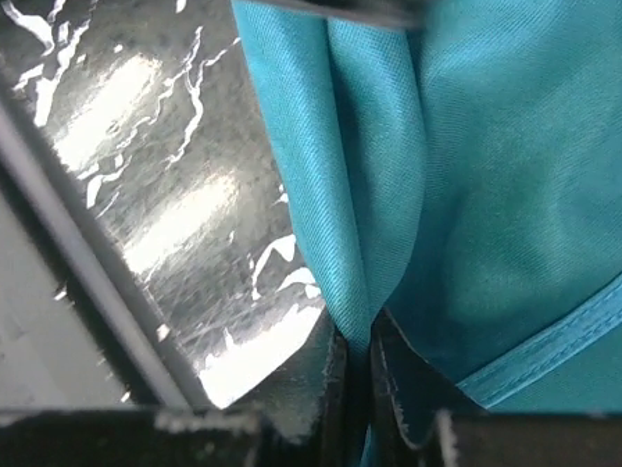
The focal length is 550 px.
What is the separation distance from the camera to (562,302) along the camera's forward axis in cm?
11.8

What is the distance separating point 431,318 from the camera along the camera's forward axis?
0.435 feet

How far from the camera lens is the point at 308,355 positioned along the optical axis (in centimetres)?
10.3

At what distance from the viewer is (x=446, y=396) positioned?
81mm

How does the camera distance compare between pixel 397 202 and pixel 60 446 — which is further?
pixel 397 202

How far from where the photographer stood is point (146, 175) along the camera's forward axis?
18.7 cm

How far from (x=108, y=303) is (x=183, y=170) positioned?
0.08 meters

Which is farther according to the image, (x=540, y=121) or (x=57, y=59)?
(x=57, y=59)

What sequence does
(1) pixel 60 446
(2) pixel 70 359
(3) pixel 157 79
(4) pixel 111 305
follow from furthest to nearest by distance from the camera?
(2) pixel 70 359
(4) pixel 111 305
(3) pixel 157 79
(1) pixel 60 446

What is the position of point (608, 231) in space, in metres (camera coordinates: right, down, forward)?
(0.064, -0.001, 0.110)

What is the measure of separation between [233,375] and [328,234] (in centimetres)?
9.8

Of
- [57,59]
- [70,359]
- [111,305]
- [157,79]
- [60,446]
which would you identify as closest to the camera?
[60,446]

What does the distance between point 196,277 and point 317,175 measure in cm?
9.0

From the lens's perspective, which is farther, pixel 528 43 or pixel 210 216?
pixel 210 216

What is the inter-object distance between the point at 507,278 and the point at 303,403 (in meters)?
0.06

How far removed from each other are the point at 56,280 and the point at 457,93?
0.611 ft

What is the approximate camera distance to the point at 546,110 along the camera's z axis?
0.11 m

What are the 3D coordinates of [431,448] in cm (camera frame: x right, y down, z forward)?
(0.9, 1.6, 3.9)

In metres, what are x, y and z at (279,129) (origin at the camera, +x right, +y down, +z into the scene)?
(-0.007, -0.023, 0.120)

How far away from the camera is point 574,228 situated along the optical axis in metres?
0.11

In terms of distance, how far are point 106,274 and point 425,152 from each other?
14.7 cm

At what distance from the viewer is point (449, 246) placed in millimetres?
126

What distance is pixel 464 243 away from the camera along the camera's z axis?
0.12m
